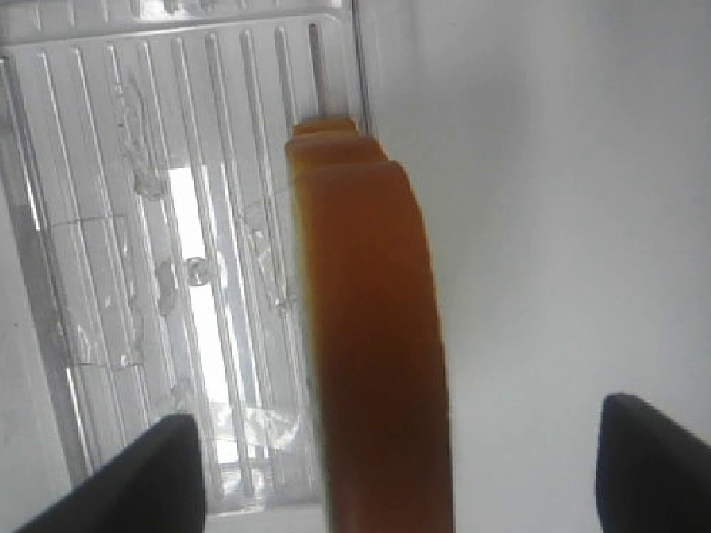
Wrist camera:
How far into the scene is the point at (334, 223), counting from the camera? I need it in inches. 4.6 in
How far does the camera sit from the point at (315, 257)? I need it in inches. 4.5 in
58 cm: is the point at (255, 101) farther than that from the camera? no
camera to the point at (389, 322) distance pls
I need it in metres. 0.112 m
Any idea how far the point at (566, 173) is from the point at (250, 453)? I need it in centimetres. 15.0 cm
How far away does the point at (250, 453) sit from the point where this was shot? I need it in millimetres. 262 mm
